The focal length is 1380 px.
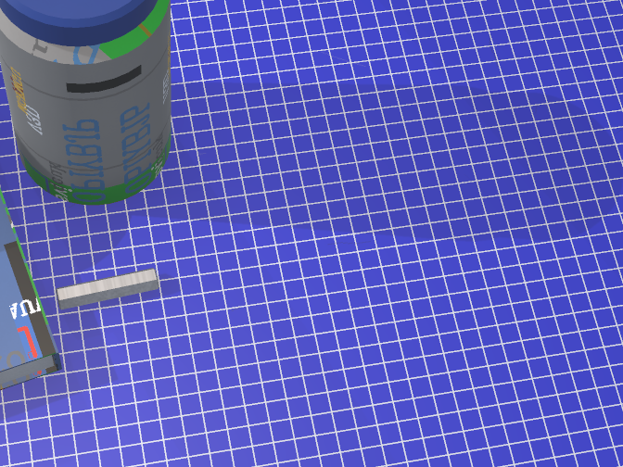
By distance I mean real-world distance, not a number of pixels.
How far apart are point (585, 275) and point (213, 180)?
0.518 feet

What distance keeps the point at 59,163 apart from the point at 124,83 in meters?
0.06

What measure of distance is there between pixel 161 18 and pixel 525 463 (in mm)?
217

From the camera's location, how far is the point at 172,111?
58.2 centimetres

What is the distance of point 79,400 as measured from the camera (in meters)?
0.52

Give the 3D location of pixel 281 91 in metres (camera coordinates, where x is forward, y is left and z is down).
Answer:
(0.591, 0.013, -0.061)

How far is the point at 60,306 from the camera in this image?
0.53 metres

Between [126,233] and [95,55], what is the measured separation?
11.2 cm

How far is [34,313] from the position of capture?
1.695 ft

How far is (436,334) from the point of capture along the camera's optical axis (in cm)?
54.8

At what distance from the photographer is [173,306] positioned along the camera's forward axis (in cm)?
54.3

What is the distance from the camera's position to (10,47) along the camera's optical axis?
1.530 ft

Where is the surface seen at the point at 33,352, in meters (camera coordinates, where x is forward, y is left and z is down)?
(0.510, 0.103, 0.044)

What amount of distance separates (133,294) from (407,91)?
0.496ft

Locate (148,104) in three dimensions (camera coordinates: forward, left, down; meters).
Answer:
(0.505, 0.059, -0.047)

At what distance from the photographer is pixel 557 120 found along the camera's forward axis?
23.51 inches

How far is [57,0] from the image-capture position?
1.465 feet
